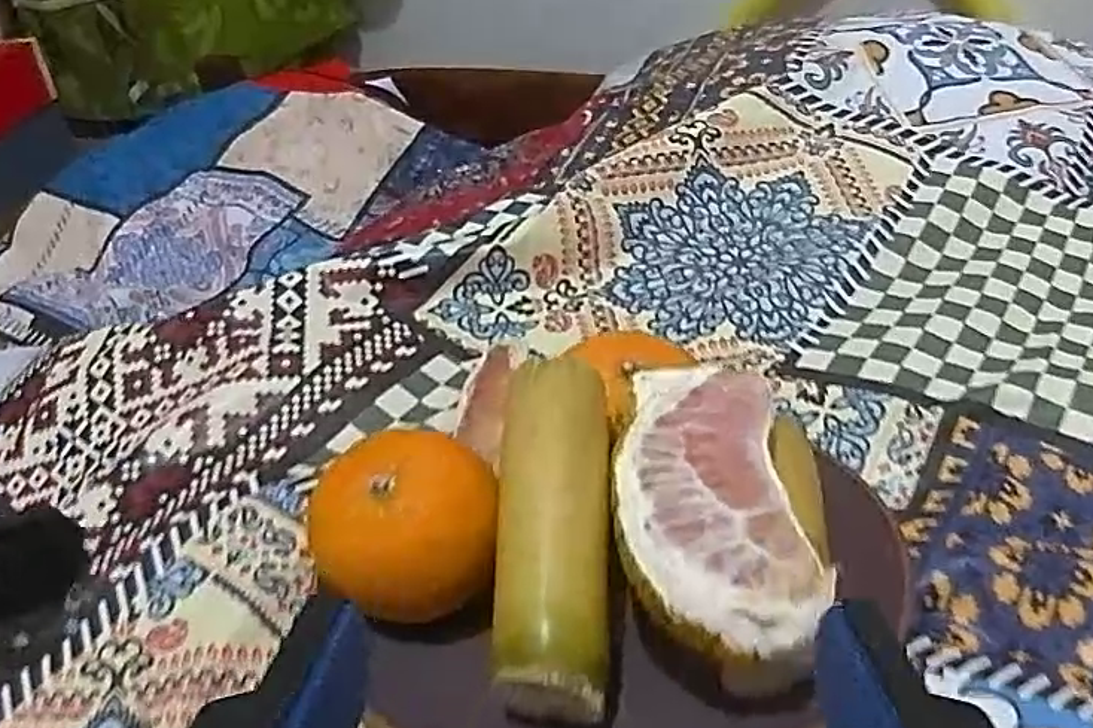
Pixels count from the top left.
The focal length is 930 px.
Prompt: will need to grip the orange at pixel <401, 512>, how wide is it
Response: 5.9 centimetres

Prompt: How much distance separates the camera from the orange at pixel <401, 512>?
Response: 26.8 centimetres

